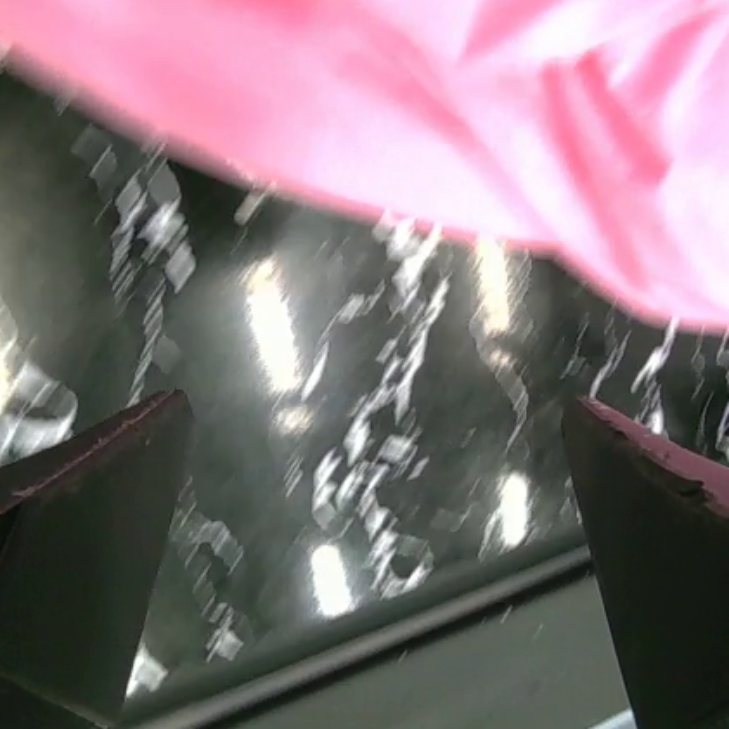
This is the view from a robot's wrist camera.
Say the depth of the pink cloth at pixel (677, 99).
25.0cm.
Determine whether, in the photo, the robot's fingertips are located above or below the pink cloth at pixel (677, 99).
Below.
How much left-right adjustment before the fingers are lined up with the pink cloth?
Right 11.0cm.
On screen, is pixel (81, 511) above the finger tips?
No.
